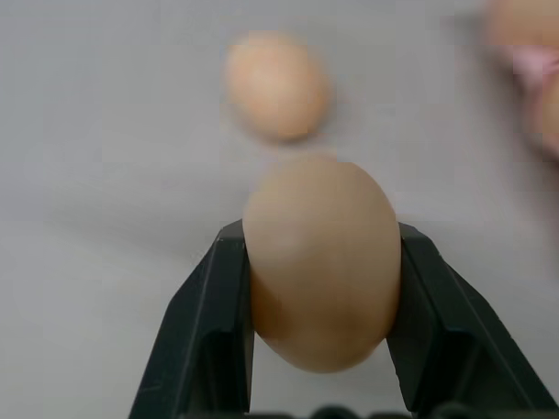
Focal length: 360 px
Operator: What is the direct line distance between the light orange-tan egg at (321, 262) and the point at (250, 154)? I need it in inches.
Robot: approx. 4.0 in
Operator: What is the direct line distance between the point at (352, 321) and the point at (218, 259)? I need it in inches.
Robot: approx. 1.1 in
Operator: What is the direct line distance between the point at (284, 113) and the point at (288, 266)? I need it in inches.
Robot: approx. 3.4 in
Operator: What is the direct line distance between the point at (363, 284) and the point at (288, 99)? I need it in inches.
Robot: approx. 3.5 in
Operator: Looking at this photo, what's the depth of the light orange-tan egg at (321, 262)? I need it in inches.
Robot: approx. 2.6 in
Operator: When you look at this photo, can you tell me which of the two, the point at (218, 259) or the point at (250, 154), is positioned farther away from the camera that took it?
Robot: the point at (250, 154)
